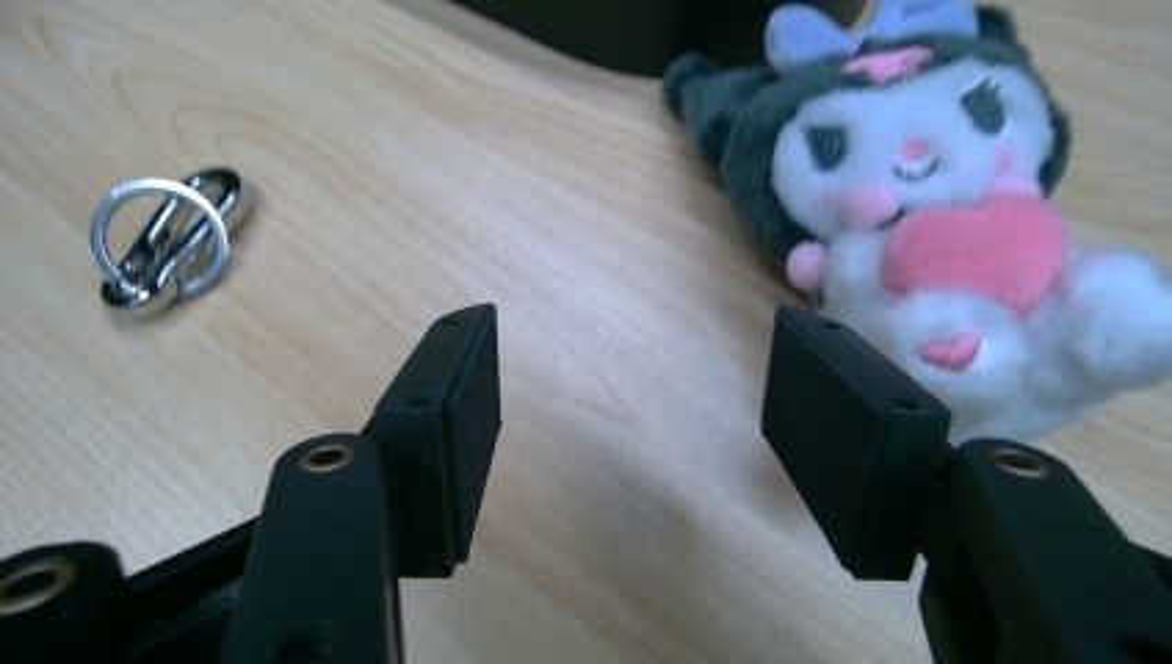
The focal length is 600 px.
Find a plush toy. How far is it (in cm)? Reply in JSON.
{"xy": [885, 145], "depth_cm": 12.3}
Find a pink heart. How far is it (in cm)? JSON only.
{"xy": [988, 247], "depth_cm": 10.3}
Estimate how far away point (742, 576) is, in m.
0.123
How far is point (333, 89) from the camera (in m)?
0.193
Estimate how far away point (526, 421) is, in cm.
13.9
